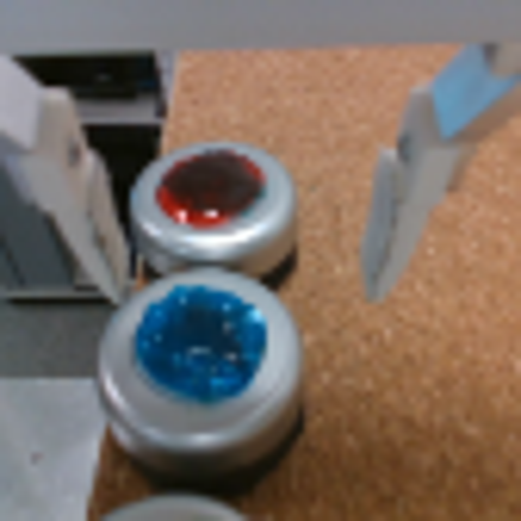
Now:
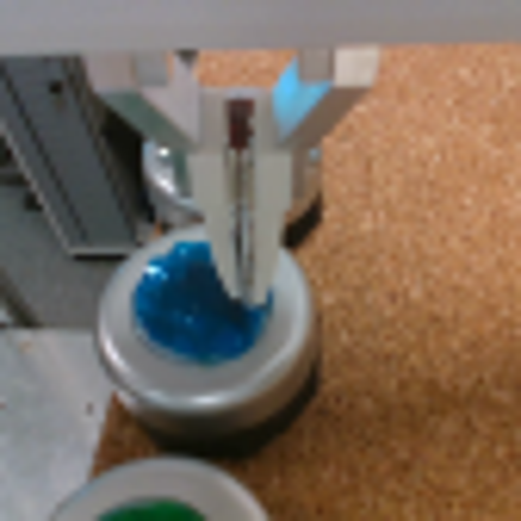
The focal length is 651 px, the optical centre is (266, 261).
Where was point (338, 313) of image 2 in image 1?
[316, 353]
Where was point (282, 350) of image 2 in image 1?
[275, 390]
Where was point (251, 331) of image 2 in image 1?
[247, 372]
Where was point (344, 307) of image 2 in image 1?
[322, 347]
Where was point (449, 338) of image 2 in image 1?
[421, 376]
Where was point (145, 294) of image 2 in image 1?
[145, 336]
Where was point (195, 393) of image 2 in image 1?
[195, 432]
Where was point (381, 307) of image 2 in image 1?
[357, 347]
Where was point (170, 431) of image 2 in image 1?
[167, 470]
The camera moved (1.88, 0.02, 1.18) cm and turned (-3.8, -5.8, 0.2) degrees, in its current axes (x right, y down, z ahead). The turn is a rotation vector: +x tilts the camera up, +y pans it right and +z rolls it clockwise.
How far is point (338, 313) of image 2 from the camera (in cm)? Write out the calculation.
Same point in image 1: (316, 353)
Lens distortion: small
Without the rotation = (316, 353) rotated by (3.8, 5.8, -0.2) degrees = (383, 310)
Parallax in x = 383 − 338 = 45 px
Pixels from centre = 383 − 266 = 117 px
Depth = (focal length × move right − pixels from centre × move ahead) ÷ parallax = (651 × 1.88 − 117 × 1.18) ÷ 45 = (1223.88 − 138.06) ÷ 45 = 1085.82 ÷ 45 = 24.1 cm
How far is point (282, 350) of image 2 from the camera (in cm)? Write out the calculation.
Same point in image 1: (275, 390)
Lens distortion: small
Without the rotation = (275, 390) rotated by (3.8, 5.8, -0.2) degrees = (341, 346)
Parallax in x = 341 − 282 = 59 px
Pixels from centre = 341 − 266 = 75 px
Depth = (focal length × move right − pixels from centre × move ahead) ÷ parallax = (651 × 1.88 − 75 × 1.18) ÷ 59 = (1223.88 − 88.5) ÷ 59 = 1135.38 ÷ 59 = 19.2 cm
